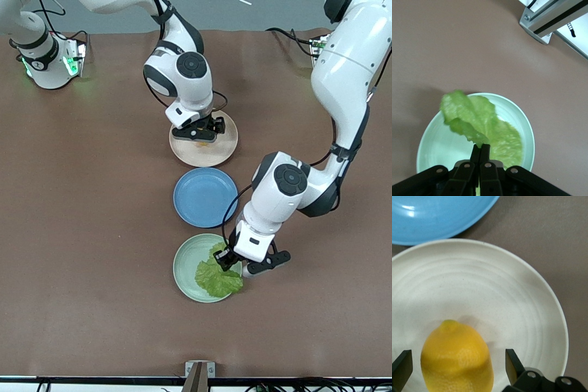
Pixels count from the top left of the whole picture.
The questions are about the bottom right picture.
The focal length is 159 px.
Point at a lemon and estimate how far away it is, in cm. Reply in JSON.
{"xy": [456, 359], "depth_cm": 13.2}
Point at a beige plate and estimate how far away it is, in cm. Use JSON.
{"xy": [460, 289], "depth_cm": 17.2}
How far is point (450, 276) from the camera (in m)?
0.167
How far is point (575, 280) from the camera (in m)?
0.171
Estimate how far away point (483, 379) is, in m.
0.138
